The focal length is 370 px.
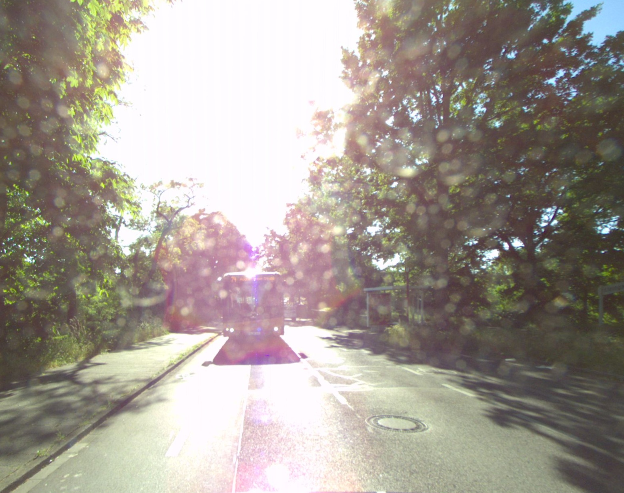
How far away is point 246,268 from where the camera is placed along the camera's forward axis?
142 ft

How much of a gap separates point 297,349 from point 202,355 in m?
3.50

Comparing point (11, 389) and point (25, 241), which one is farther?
point (25, 241)

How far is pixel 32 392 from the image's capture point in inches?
233

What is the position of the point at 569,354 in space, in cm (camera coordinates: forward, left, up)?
(956, -610, -267)

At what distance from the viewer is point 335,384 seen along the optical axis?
7480mm

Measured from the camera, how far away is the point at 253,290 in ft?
48.6

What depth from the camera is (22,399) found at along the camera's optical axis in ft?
17.8

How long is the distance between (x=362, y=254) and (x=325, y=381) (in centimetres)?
1972

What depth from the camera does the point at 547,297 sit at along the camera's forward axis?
2216cm

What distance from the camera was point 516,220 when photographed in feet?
69.3

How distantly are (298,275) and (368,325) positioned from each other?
1298 inches

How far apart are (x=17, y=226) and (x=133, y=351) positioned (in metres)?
5.31

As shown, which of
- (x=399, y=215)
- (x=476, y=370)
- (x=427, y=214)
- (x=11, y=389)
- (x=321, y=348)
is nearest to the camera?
(x=11, y=389)

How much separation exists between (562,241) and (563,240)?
10cm

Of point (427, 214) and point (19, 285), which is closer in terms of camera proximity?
point (19, 285)

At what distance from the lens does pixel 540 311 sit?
23400 mm

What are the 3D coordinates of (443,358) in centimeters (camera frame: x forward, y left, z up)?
(1137, -388, -342)

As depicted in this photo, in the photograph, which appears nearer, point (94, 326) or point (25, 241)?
point (25, 241)

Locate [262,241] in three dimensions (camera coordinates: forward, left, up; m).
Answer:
(48.68, 6.90, 0.61)

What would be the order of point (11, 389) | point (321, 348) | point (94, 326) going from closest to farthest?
1. point (11, 389)
2. point (94, 326)
3. point (321, 348)

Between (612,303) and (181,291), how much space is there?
33639 mm

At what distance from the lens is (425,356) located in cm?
1177
